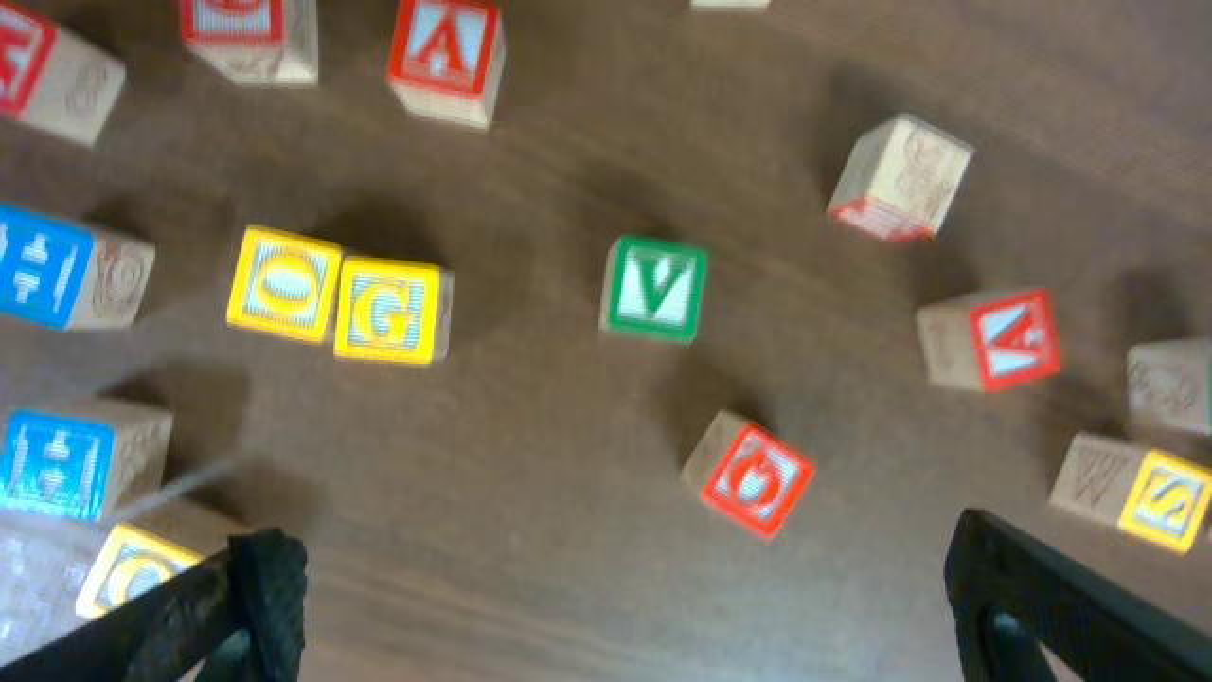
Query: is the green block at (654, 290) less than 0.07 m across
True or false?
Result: True.
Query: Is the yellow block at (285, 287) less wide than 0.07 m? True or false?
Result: True.
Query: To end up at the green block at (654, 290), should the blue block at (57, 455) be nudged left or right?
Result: Right.
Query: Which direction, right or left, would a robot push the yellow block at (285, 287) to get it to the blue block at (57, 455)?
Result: Left.
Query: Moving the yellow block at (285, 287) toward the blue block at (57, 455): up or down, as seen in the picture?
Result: Down.
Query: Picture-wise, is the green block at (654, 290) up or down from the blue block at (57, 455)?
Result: Up.
